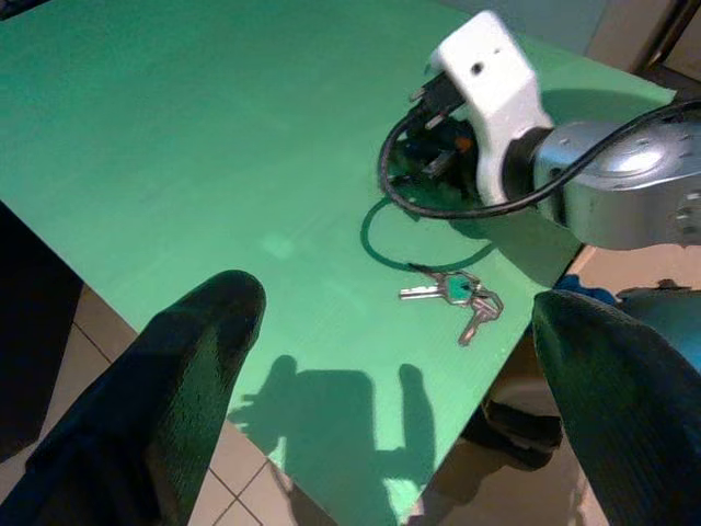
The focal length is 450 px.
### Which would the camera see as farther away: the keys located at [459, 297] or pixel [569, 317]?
The keys located at [459, 297].

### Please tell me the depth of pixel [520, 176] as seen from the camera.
About 0.254 m.

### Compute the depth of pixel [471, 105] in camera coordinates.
About 0.234 m.

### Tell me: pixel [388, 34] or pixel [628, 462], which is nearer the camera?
Pixel [628, 462].

